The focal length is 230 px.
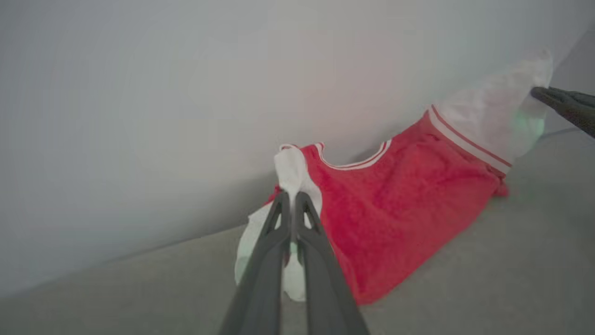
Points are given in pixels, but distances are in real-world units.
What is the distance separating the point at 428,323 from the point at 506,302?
0.078 metres

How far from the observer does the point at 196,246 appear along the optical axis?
248 millimetres

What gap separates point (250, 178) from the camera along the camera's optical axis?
1.047ft

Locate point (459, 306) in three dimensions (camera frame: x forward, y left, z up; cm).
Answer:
(18.6, -14.0, -12.3)

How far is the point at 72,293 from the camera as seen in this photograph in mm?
206

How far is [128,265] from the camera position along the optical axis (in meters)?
0.231

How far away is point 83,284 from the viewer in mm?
214

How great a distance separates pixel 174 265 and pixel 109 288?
60 mm

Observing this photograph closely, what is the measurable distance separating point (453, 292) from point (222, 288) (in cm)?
20.5

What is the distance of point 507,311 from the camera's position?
181 millimetres

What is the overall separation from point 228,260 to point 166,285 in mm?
58

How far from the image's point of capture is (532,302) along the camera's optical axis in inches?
7.28

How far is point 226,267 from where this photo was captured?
0.223m

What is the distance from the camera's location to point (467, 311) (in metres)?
0.182

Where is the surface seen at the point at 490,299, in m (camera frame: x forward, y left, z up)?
(0.188, -0.171, -0.120)

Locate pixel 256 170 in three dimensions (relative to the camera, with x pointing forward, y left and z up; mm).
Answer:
(317, 54, -12)
